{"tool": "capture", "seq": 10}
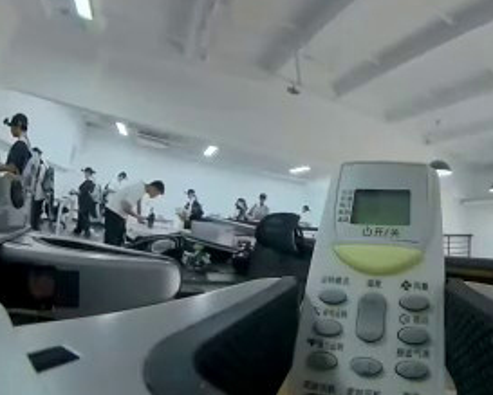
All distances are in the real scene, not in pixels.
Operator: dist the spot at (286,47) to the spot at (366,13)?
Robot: 135 cm
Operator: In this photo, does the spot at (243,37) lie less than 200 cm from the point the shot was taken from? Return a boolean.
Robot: false
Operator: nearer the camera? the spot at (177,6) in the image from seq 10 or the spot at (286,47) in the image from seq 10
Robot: the spot at (177,6) in the image from seq 10
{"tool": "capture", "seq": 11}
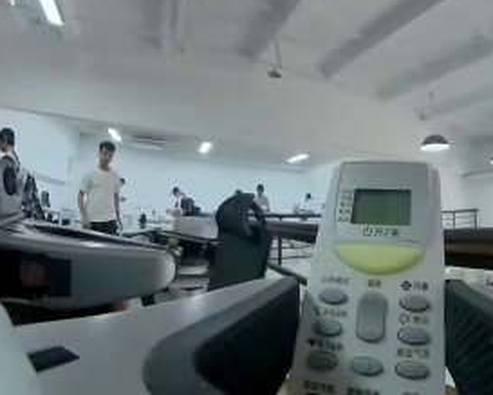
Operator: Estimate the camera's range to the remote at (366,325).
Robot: 9 cm
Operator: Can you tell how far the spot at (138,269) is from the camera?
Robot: 16 cm
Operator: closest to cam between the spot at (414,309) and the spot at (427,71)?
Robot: the spot at (414,309)
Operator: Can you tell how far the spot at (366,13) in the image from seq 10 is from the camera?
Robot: 273 cm
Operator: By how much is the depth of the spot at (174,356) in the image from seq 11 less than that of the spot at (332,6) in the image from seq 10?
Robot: 259 cm
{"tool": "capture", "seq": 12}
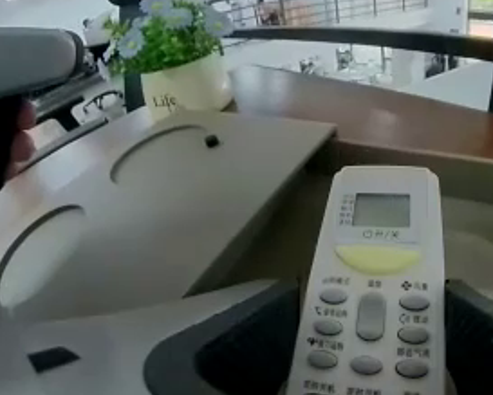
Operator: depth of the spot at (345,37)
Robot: 42 cm
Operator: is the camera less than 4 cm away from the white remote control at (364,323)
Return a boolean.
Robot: false
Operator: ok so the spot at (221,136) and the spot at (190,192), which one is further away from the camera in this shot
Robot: the spot at (221,136)
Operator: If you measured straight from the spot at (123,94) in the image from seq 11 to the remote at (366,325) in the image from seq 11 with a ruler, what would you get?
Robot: 503 cm
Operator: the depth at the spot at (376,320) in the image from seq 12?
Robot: 8 cm
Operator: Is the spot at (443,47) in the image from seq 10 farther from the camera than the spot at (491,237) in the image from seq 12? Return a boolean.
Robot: true
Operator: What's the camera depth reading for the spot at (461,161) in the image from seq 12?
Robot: 12 cm
